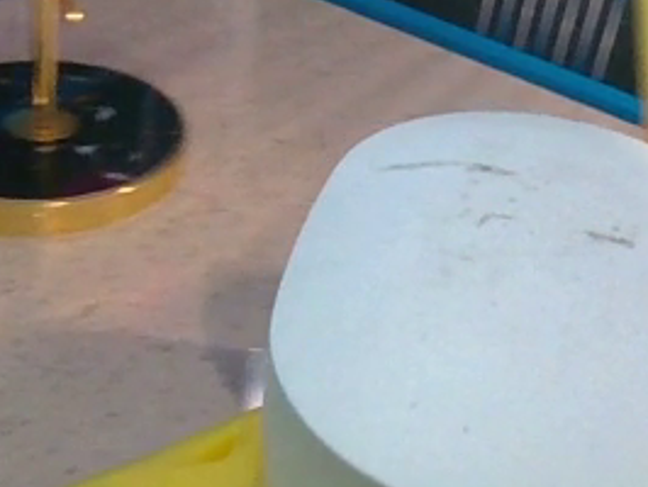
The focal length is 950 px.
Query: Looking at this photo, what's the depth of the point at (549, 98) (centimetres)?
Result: 70.8 centimetres.
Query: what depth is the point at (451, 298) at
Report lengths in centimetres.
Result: 7.4 centimetres.
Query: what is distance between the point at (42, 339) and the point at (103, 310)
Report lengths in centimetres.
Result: 3.0 centimetres.
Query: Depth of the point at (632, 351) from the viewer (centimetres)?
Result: 7.0 centimetres.
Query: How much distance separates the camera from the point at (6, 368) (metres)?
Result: 0.438 metres.
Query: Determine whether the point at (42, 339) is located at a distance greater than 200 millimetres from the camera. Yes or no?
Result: Yes.
